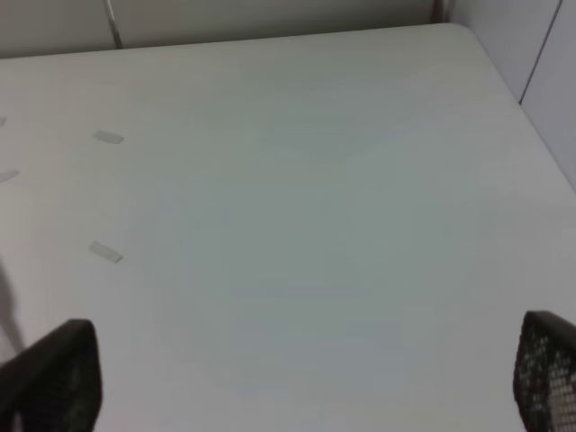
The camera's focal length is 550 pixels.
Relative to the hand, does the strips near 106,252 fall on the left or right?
For the strips near 106,252, it's left.
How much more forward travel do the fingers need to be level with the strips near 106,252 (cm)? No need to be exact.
Close to 32 centimetres.
